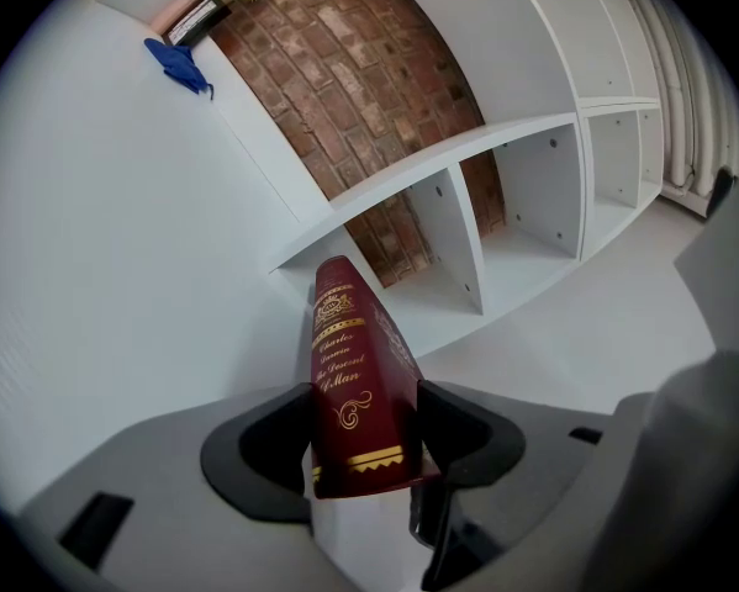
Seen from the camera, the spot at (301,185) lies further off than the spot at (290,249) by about 13.8 cm.
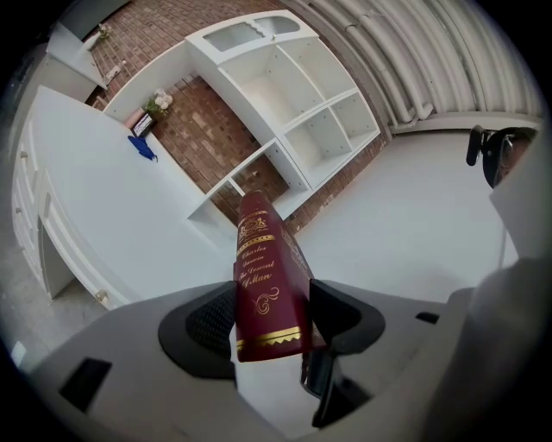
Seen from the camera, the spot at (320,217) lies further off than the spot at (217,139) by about 28.4 cm.
